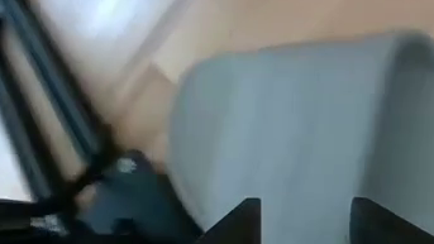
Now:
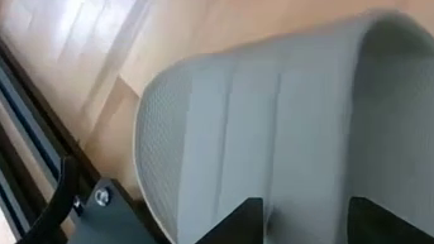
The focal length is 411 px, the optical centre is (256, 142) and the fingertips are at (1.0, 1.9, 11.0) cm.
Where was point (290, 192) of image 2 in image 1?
[310, 185]
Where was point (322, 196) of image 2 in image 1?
[341, 189]
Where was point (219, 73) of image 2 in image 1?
[256, 71]
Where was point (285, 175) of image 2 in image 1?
[310, 167]
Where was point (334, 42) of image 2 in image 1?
[363, 55]
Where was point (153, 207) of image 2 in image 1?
[179, 180]
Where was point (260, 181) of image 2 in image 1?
[286, 172]
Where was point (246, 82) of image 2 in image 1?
[281, 81]
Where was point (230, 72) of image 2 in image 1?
[267, 71]
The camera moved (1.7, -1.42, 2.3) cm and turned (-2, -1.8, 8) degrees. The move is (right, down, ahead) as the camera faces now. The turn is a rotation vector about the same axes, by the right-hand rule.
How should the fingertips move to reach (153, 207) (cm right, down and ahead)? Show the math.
In image 1: (179, 180)
Lens distortion: small
Without the rotation = (179, 180) rotated by (2, 1.8, -8) degrees = (197, 175)
Parallax in x = 197 - 153 = 44 px
Pixels from centre = 197 - 256 = -59 px
Depth = (focal length * move right - pixels from centre * move ahead) / parallax = (411 * 1.7 - (-59) * 2.3) / 44 = (698.7 - (-135.7)) / 44 = 834.4 / 44 = 19.0 cm
Right of the camera = (x - centre x) * depth / focal length = (153 - 256) * 19.0 / 411 = -4.8 cm
Down from the camera = (y - centre y) * depth / focal length = (207 - 142) * 19.0 / 411 = 3.0 cm
From the fingertips = (right, down, depth) - fingertips = (-4.8, 3.0, 19.0) - (1.0, 1.9, 11.0) = (-5.8, 1.1, 8.0) cm
If I closed now, would that point be between the fingertips? no
